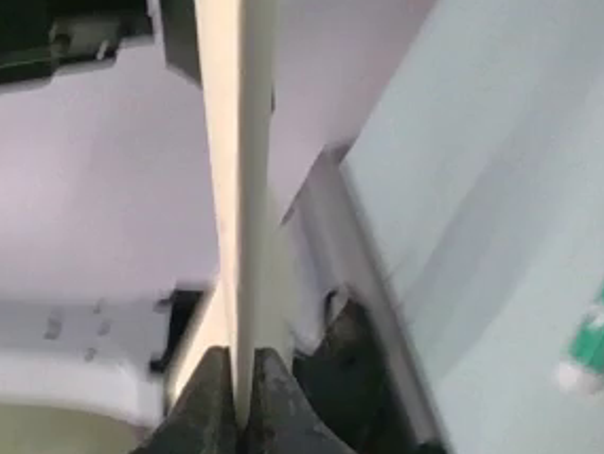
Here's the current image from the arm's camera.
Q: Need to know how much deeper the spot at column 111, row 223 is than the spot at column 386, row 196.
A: 167 mm
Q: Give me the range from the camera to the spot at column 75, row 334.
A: 523 mm
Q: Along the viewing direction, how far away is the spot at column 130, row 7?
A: 283 mm
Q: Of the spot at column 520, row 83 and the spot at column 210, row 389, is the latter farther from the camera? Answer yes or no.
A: no
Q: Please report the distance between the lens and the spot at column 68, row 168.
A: 822 mm
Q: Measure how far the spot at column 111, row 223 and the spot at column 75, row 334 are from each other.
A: 350 mm
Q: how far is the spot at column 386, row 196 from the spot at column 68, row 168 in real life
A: 305 mm
